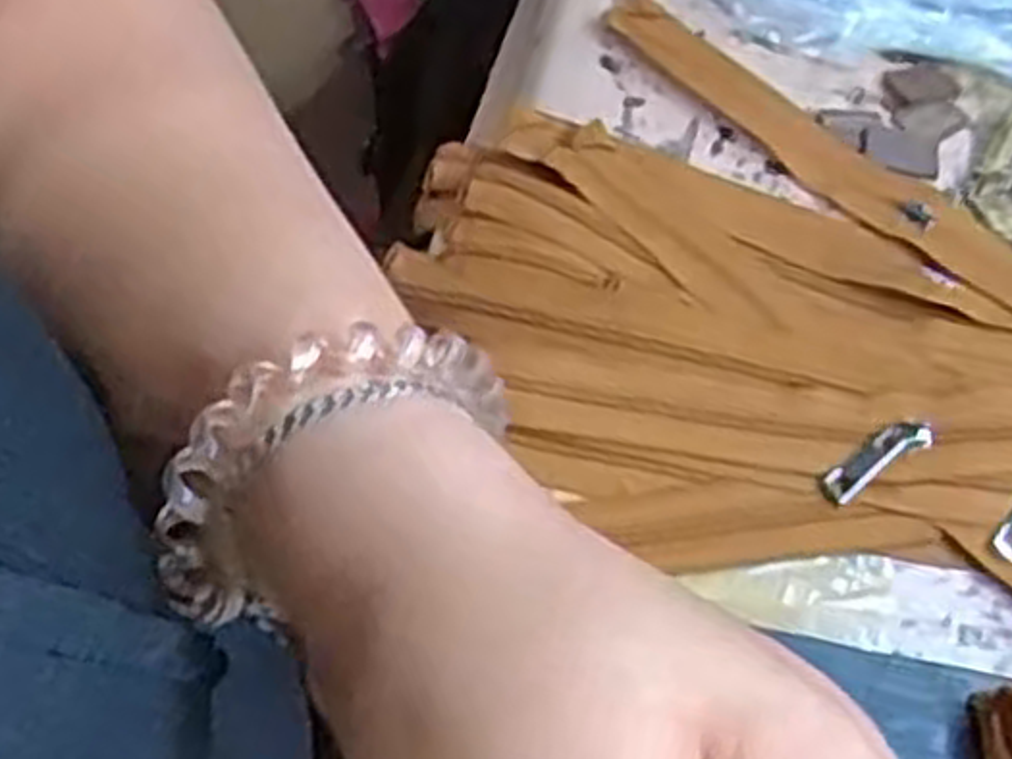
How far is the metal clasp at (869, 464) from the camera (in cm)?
45.6
